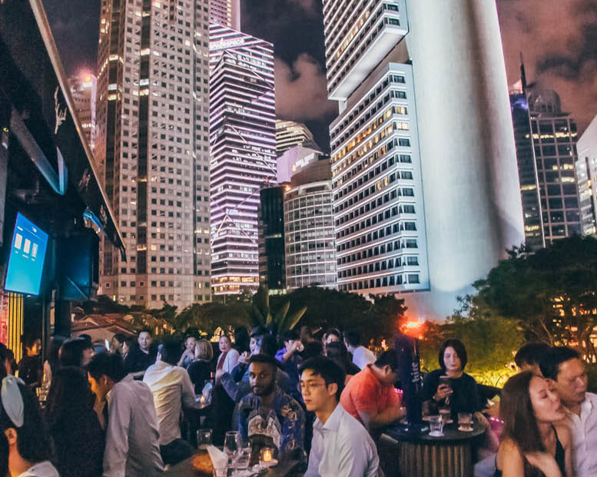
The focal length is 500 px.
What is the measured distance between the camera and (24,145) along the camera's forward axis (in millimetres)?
5339

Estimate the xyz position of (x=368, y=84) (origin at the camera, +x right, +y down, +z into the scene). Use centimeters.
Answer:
(1064, -2388, 8001)

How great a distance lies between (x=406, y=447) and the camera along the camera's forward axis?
410 centimetres

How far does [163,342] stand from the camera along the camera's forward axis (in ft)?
20.1

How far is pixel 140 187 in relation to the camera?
7822cm

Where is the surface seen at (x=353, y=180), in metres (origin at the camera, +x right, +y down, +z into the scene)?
(8.35, -8.95, 80.17)

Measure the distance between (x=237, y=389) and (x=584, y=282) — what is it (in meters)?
27.7

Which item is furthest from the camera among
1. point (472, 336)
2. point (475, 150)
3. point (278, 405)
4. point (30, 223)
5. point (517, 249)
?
point (475, 150)

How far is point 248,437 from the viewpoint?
13.1 ft

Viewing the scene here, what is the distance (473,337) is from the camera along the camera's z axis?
3016 cm

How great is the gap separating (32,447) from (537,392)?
8.78 ft

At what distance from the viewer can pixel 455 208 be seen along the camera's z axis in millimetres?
62249

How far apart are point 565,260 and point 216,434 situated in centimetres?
3048

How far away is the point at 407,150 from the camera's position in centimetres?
6869

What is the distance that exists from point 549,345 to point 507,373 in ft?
80.0

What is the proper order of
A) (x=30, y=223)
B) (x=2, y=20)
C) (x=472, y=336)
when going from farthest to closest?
(x=472, y=336) → (x=30, y=223) → (x=2, y=20)

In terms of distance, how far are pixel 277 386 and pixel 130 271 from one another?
3015 inches

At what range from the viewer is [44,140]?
5563 millimetres

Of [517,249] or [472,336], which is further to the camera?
[517,249]

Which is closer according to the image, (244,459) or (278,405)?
(244,459)

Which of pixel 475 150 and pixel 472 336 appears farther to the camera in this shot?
pixel 475 150

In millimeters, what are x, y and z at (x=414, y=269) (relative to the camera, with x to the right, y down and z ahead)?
(14838, 4223, 66150)

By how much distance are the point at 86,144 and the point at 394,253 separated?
64.9m
